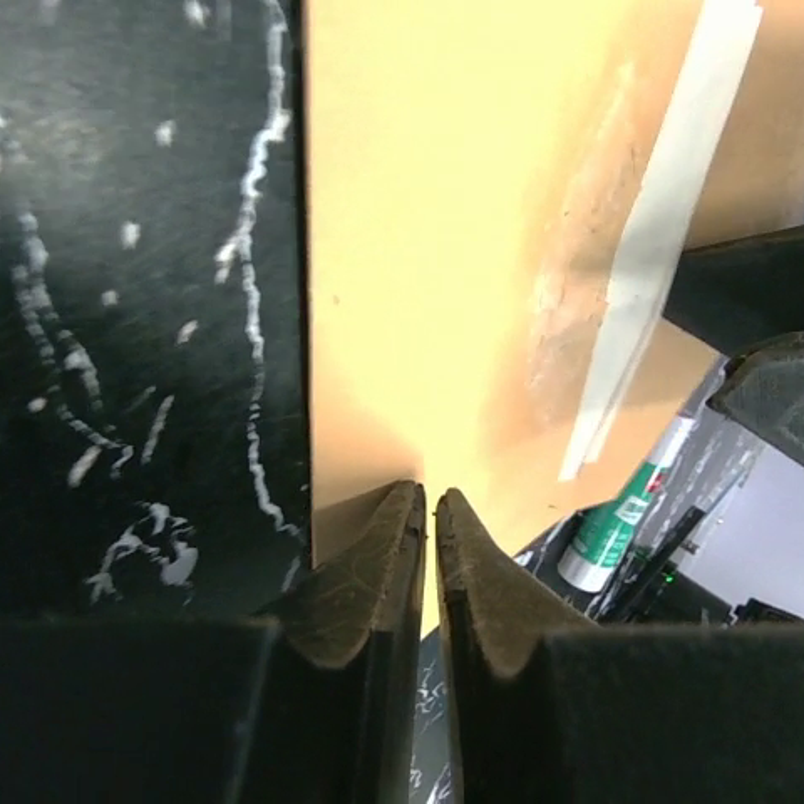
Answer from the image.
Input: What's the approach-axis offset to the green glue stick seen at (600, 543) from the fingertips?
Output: ~60 millimeters
